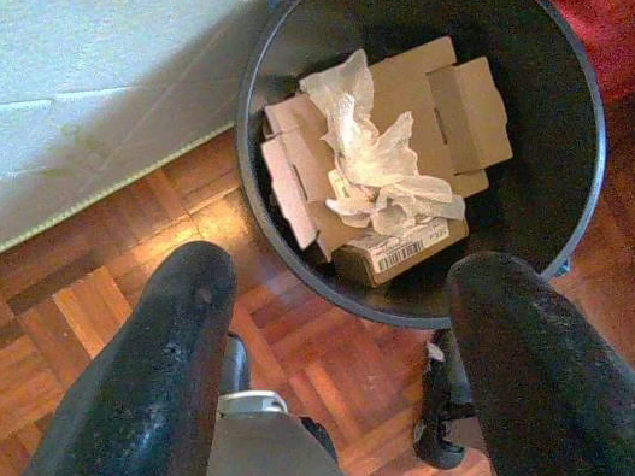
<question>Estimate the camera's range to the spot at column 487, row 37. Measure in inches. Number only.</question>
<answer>17.1</answer>
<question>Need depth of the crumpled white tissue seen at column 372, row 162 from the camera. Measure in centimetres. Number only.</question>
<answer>46.0</answer>
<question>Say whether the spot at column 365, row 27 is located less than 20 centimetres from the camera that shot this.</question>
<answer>Nope</answer>
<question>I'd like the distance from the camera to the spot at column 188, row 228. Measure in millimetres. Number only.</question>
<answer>619</answer>
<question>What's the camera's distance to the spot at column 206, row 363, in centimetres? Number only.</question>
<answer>7.6</answer>
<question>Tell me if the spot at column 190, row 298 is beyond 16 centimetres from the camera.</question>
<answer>Nope</answer>
